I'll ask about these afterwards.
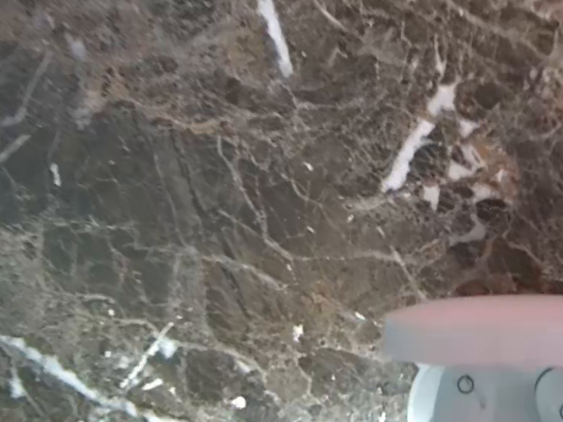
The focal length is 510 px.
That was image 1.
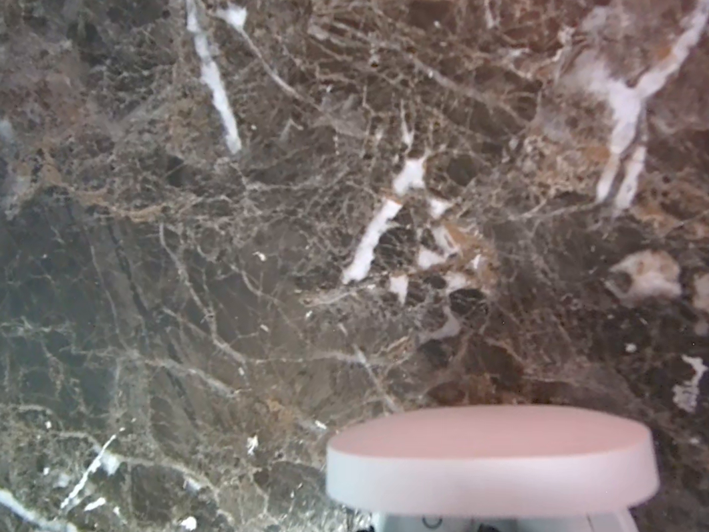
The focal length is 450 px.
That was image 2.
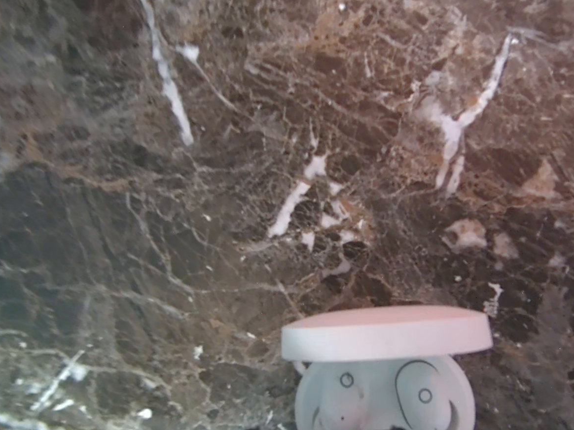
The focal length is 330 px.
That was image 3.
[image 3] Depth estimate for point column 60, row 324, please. Approximately 0.149 m.
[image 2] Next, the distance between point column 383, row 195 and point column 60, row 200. Just about 0.119 m.
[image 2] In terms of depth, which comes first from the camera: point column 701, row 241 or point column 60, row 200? Point column 701, row 241 sits closer.
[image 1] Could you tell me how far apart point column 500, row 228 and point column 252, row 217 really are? Looks like 0.086 m.
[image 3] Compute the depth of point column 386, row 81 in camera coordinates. 0.148 m from the camera.
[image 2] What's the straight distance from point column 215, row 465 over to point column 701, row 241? Close to 0.146 m.
